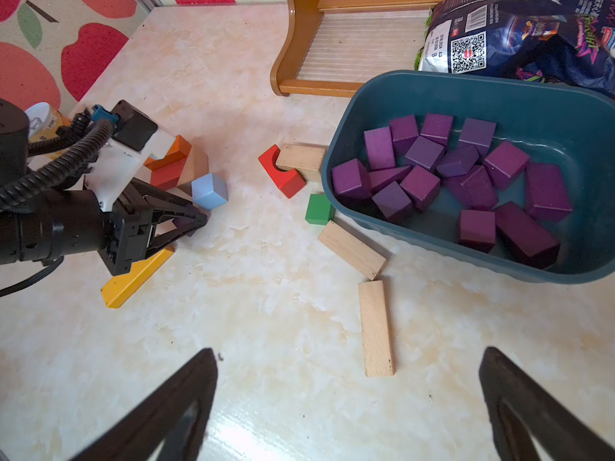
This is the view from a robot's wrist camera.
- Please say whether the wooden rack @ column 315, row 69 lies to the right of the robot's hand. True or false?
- False
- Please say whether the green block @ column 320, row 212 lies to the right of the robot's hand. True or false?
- False
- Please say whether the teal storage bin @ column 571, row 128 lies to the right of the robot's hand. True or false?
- True
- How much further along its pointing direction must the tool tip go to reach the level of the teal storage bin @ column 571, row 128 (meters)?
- 0.201 m from the fingertips.
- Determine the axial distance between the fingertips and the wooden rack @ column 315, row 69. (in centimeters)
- About 40.8 cm, forward only.
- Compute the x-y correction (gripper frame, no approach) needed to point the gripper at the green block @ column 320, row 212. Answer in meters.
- It's 0.030 m to the left and 0.053 m down in the gripper's frame.
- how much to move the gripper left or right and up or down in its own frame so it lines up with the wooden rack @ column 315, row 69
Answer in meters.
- The sideways and vertical offset from the gripper's axis to the wooden rack @ column 315, row 69 is 0.051 m to the left and 0.080 m up.
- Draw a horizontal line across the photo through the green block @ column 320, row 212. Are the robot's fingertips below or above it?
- The robot's fingertips appear below the green block @ column 320, row 212 in the photo.
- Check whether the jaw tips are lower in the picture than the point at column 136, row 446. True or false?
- False.
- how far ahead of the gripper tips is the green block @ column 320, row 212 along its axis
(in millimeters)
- About 212 mm along the axis.
